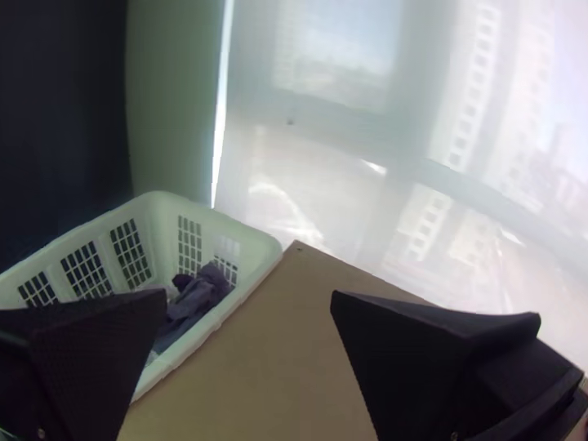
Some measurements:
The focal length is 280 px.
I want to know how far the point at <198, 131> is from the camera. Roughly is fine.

89 centimetres.

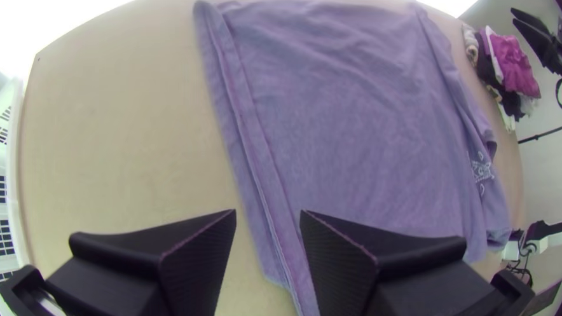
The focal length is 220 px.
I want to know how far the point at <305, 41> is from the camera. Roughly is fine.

25 centimetres.

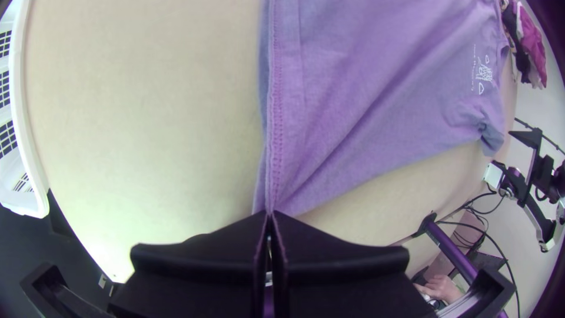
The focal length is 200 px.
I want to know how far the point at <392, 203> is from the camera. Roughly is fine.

25 centimetres.

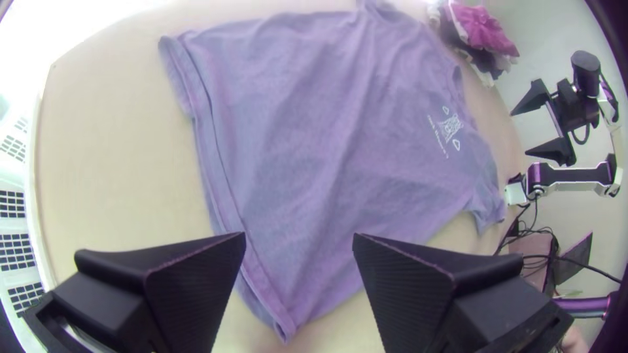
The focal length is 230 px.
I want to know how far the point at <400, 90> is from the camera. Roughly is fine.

34 centimetres.

